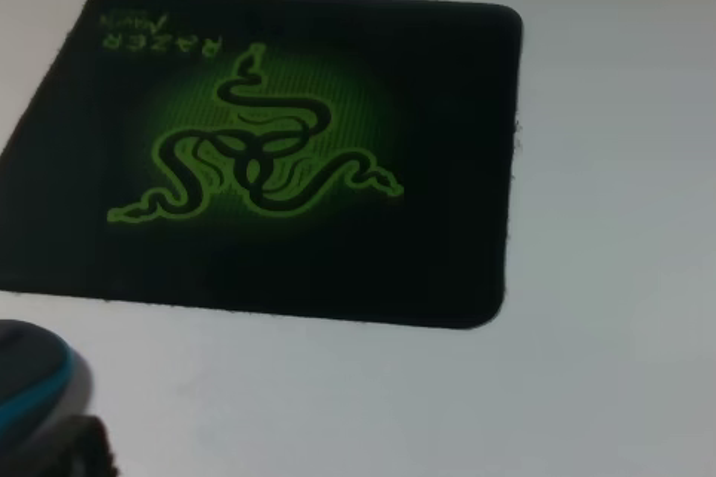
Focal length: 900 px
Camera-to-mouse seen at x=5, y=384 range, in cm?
37.6 cm
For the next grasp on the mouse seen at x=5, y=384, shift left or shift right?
left
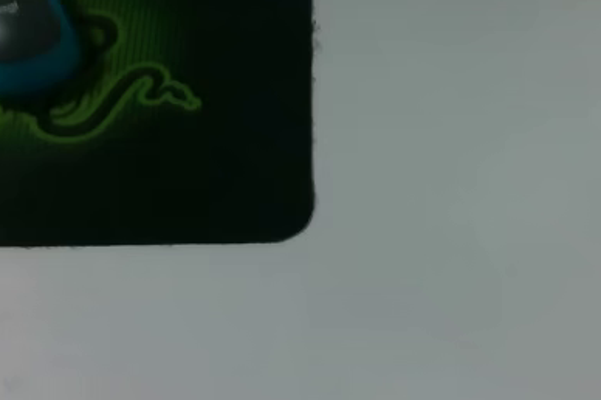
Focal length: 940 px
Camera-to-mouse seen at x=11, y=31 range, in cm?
45.3 cm
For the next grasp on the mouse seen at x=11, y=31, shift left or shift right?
left
